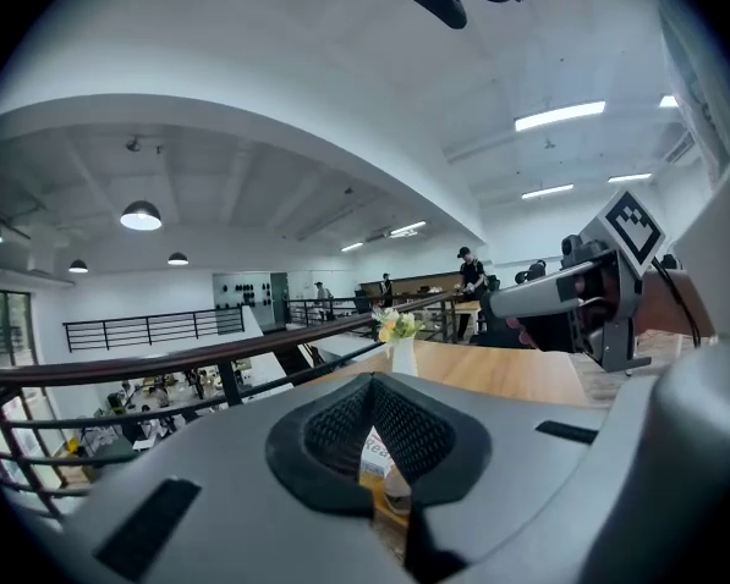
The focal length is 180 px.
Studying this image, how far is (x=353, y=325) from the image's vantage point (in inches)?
45.39

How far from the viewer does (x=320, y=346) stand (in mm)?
4896

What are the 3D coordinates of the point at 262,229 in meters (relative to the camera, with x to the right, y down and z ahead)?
(-3.580, -2.176, 5.714)

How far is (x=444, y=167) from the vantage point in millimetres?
2844

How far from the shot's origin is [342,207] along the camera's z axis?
4.950 m

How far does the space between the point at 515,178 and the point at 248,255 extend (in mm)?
8223

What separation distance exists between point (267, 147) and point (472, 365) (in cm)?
392.3

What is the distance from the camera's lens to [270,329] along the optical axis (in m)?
6.583

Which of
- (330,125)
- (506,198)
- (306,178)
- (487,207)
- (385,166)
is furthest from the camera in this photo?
(487,207)

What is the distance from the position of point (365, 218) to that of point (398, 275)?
7.863 feet

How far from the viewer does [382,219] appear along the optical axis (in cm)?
572.6

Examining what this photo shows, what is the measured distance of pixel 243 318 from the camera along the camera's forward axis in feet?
18.324

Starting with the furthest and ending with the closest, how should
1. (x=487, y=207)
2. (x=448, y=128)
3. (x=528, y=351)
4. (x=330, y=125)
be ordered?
(x=487, y=207), (x=448, y=128), (x=330, y=125), (x=528, y=351)

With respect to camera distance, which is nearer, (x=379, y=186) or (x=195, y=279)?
(x=379, y=186)

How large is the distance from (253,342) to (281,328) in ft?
21.646

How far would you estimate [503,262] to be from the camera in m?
4.877

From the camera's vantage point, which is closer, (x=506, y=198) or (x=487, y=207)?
(x=506, y=198)

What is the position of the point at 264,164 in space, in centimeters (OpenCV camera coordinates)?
(-191.2, -241.7, 279.7)

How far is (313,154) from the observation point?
44.21 inches

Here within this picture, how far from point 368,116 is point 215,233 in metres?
5.773

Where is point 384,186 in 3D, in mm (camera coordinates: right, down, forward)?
(201, -1084, 1713)

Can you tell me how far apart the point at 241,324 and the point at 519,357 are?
7.232 metres
